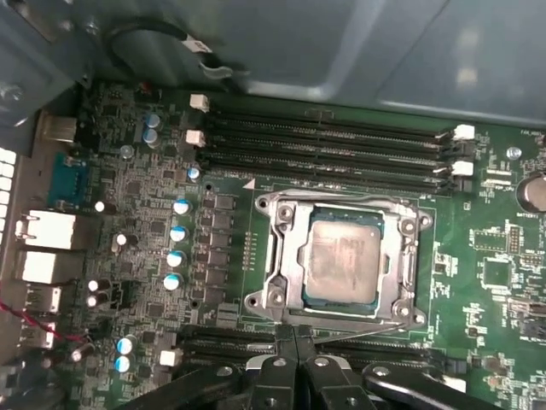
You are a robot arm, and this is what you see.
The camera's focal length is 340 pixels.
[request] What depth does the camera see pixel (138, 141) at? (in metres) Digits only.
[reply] 0.196
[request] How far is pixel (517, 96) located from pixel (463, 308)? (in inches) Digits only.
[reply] 4.6
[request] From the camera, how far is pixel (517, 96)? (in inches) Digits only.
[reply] 6.8
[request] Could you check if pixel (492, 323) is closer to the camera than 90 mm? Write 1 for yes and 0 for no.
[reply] 0
